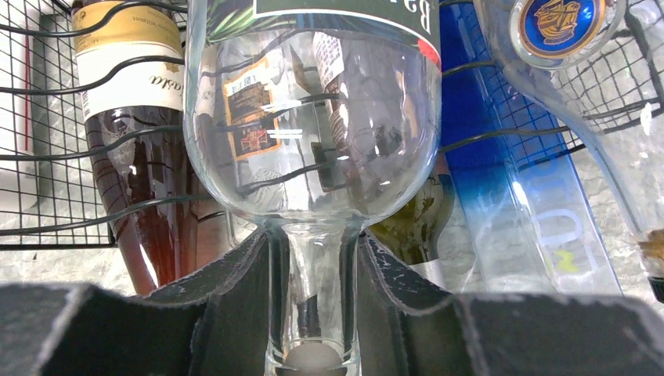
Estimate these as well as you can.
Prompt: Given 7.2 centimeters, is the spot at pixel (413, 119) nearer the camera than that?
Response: no

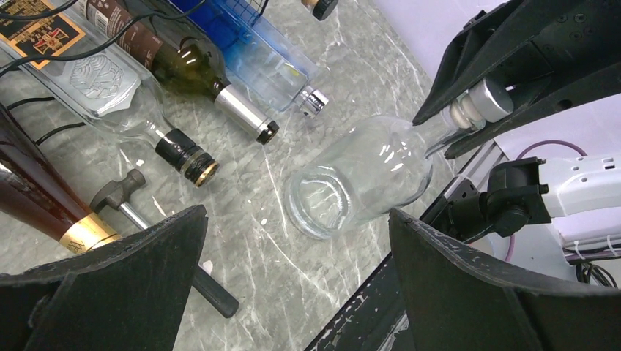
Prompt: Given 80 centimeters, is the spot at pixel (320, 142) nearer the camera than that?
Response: yes

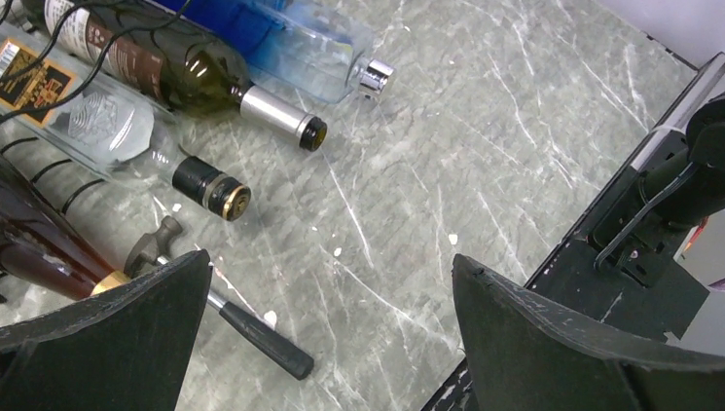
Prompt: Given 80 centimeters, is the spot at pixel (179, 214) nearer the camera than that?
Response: yes

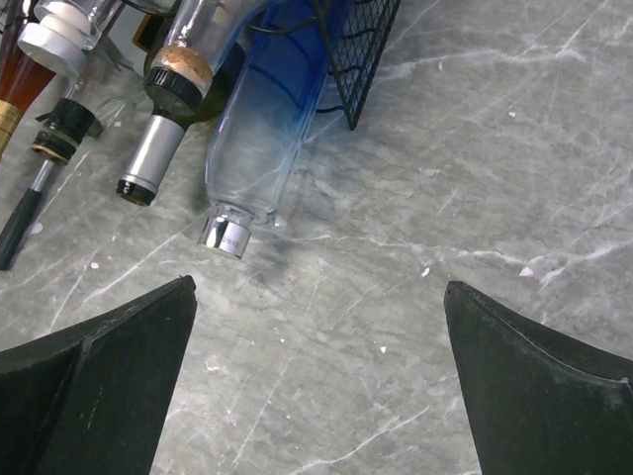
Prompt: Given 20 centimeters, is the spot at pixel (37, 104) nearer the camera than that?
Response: no

